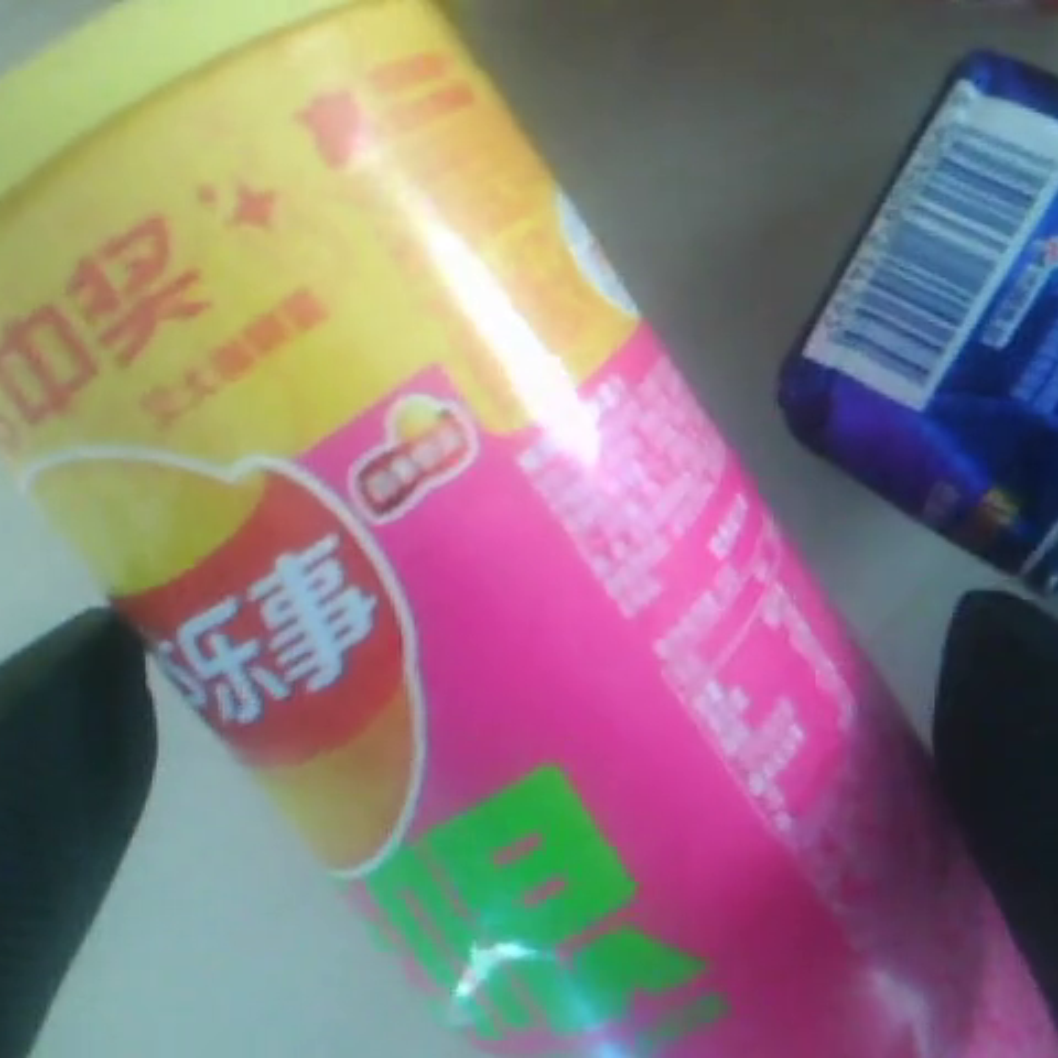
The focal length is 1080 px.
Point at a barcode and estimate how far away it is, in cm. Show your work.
Pixel: (984, 175)
Edge pixels: (883, 206), (1002, 278)
Span in the image = sqrt((1002 - 883)^2 + (278 - 206)^2) = 139 px
Physical span ≈ 1.4 cm
Depth = focal length * physical span / span in the image = 1080 * 1.4 / 139 = 10.9 cm
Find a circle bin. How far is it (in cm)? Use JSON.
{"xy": [261, 292], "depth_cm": 7.9}
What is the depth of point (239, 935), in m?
0.175
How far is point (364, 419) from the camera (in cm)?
8.0
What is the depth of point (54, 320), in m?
0.081
